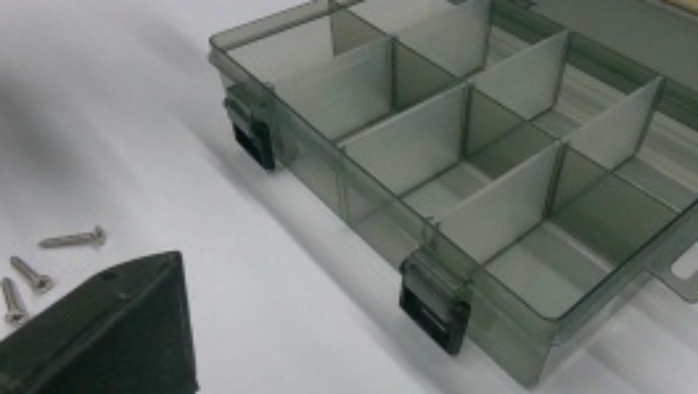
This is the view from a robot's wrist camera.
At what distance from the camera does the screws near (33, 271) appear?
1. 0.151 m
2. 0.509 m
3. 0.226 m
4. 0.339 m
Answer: 3
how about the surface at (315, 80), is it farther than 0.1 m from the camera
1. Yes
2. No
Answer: 1
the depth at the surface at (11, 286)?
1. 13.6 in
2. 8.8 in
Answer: 2
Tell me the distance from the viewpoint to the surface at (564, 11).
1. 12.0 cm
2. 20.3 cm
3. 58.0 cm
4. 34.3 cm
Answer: 4
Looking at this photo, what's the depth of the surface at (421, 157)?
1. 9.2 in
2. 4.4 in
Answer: 1
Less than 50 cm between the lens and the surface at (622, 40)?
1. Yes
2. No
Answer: 1
